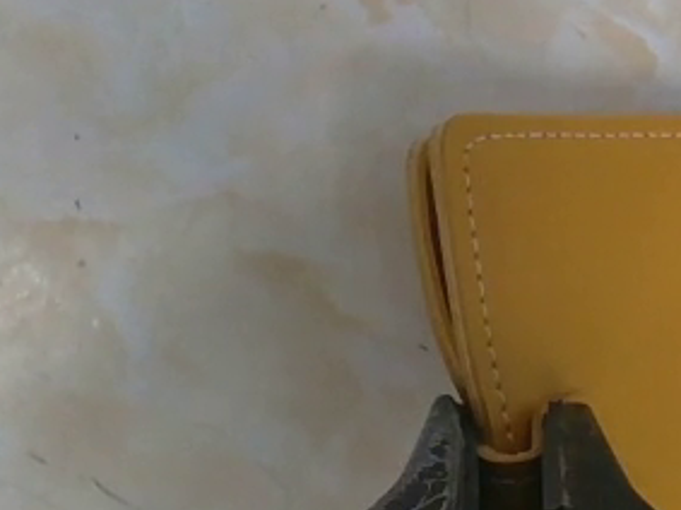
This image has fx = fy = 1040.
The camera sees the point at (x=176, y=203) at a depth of 16.5cm.
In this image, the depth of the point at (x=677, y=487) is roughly 15.8cm.
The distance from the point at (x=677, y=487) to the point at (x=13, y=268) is 10.5cm.
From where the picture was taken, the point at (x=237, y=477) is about 16.8cm away.
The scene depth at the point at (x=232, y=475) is 16.8cm.
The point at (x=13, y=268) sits 16.1cm from the camera.
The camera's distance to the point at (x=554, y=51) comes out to 17.5cm.
